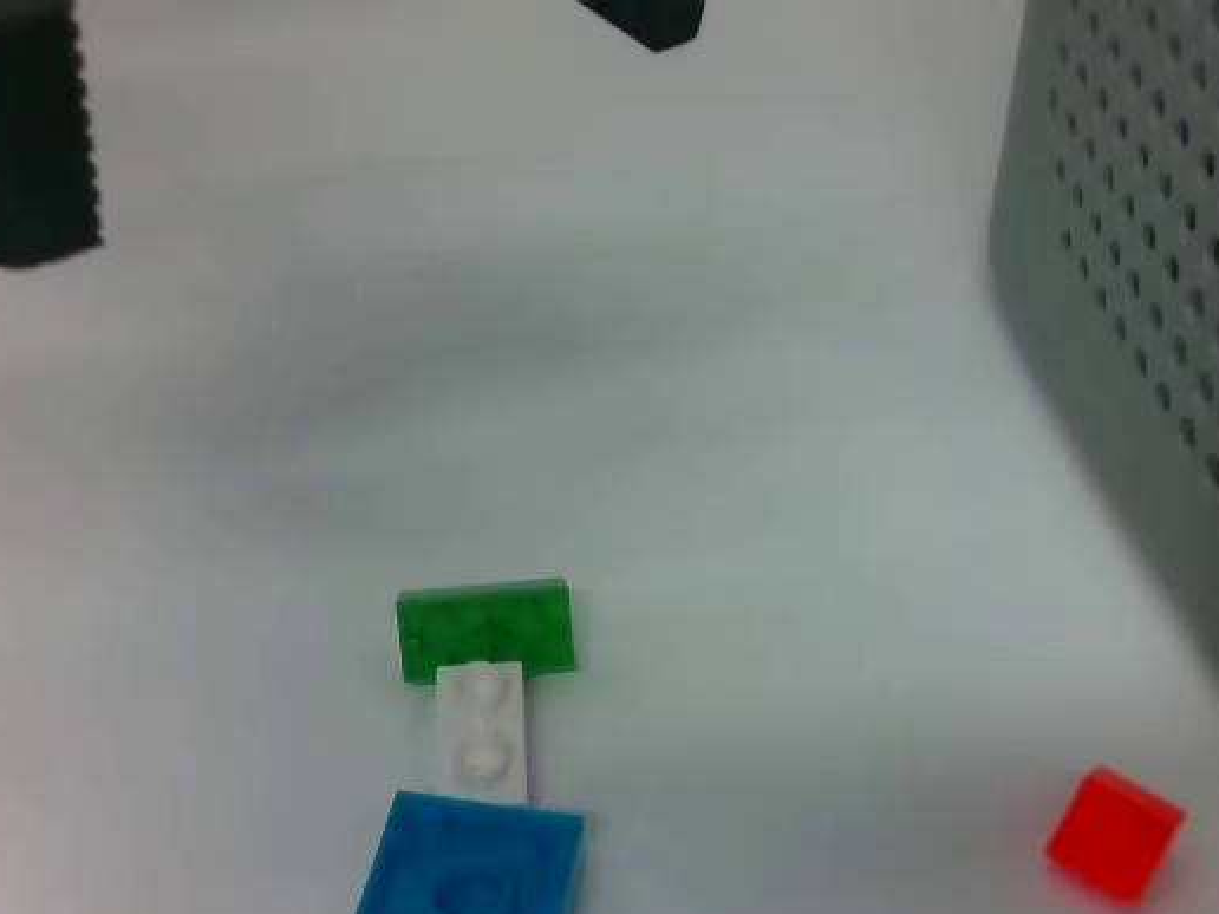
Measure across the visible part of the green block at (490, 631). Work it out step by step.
Physical span: about 3.1 cm
Edge pixels: (400, 639), (572, 625)
Apparent span = sqrt((572 - 400)^2 + (639 - 625)^2) = 173 px
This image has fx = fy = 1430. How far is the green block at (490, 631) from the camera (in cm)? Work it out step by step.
Distance from the camera = focal length * physical span / apparent span = 1430 * 3.1 / 173 = 25.6 cm
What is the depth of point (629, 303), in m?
0.35
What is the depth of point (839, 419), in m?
0.32
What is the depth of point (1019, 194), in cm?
31.2
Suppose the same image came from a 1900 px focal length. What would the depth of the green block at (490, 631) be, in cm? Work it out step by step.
Distance from the camera = focal length * physical span / apparent span = 1900 * 3.1 / 173 = 34.0 cm
